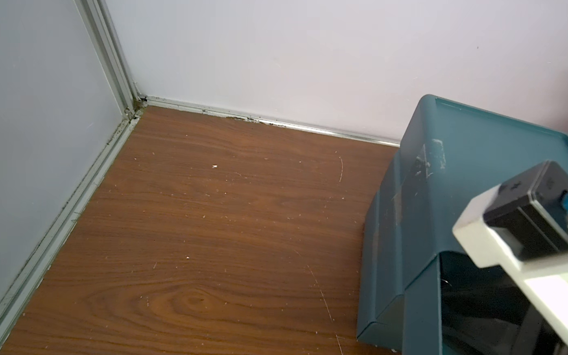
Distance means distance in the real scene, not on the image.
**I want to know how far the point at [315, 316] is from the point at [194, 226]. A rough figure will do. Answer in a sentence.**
The point at [315, 316] and the point at [194, 226] sit about 22 centimetres from each other.

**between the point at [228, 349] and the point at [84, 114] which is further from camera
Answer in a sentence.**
Looking at the point at [228, 349] and the point at [84, 114], the one further back is the point at [84, 114].

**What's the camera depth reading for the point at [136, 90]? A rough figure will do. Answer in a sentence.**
The camera sees the point at [136, 90] at a depth of 64 centimetres.

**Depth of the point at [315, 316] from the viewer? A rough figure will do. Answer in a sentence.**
Along the camera's viewing axis, the point at [315, 316] is 35 centimetres out.

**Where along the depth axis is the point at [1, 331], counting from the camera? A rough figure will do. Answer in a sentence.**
The distance between the lens and the point at [1, 331] is 33 centimetres.

